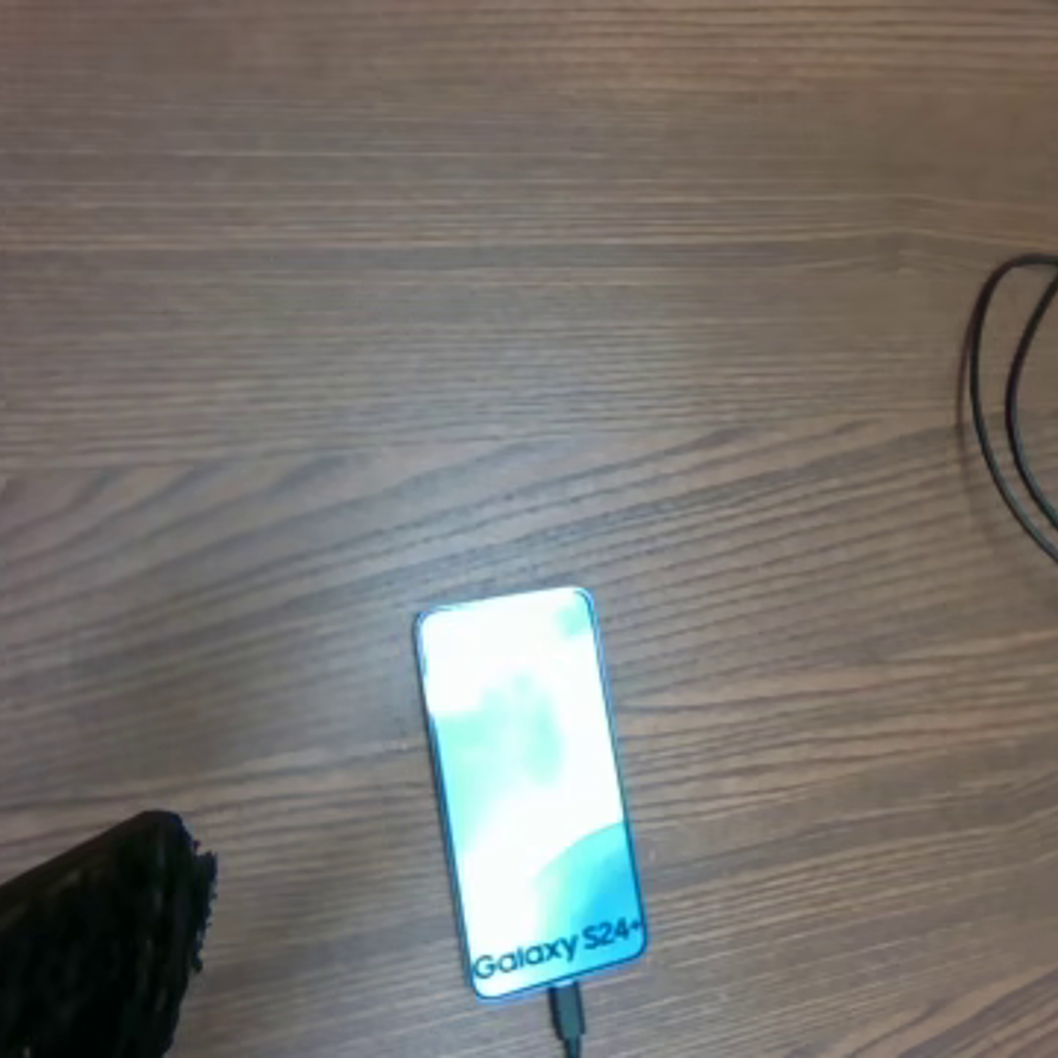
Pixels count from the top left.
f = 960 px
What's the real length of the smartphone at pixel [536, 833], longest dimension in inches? 6.3
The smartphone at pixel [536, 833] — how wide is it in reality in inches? 2.9
